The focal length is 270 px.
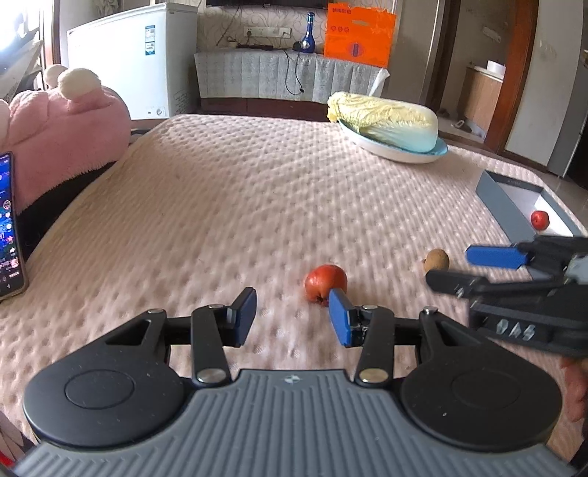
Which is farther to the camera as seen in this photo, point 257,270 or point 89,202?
point 89,202

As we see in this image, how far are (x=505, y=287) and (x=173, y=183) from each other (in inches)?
13.20

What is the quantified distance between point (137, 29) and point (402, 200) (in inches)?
68.49

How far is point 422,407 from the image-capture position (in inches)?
1.81

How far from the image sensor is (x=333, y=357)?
0.17 metres

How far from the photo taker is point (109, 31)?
3.451ft

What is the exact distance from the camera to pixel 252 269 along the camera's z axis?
0.22m

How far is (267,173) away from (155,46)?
60.45 inches

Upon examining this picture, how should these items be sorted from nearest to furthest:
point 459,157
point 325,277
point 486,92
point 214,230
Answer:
point 325,277 < point 214,230 < point 459,157 < point 486,92

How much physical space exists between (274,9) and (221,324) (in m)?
2.21

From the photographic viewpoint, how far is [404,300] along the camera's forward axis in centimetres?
20.8

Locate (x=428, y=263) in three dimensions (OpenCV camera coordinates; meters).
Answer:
(0.123, 0.031, 0.227)

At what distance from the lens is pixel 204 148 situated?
384 millimetres

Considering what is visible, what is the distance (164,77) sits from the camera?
1.34m

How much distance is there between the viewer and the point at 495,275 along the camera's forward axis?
233mm

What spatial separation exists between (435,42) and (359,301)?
7.486ft

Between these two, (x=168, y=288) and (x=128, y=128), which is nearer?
(x=168, y=288)

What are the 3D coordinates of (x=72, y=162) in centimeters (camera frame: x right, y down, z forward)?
(-25.8, -7.9, 23.6)

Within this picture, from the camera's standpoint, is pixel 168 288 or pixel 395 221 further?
pixel 395 221

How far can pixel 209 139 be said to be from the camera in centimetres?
40.9

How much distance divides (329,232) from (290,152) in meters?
0.18

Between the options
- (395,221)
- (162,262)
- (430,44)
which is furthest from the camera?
(430,44)

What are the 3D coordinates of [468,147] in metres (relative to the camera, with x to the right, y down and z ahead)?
(1.655, -0.783, 2.129)
